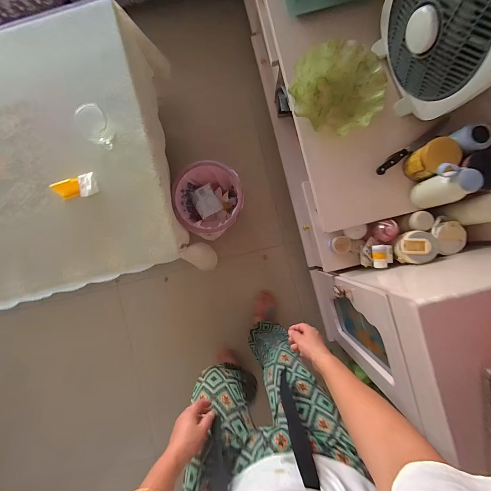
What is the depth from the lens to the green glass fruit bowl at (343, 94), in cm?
68.4
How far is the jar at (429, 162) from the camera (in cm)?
63.7
